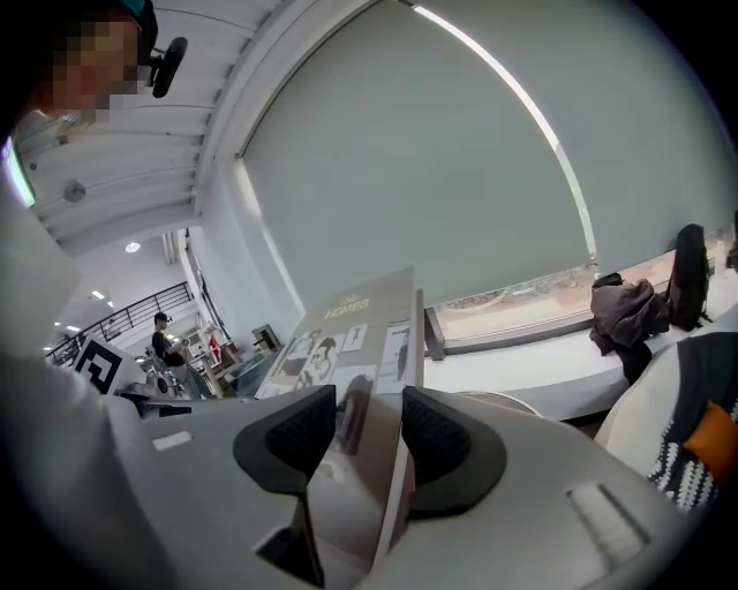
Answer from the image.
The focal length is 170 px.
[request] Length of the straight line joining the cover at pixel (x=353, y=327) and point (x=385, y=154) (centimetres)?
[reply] It's about 83.6 cm.
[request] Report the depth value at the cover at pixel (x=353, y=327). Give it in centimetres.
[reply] 15.0 cm or so.
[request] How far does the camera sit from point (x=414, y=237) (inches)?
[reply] The depth is 29.0 in.
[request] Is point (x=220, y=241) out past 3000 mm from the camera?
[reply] No.
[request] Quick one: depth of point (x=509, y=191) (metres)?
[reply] 0.484 m, roughly.
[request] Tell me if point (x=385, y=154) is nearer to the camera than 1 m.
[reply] Yes.
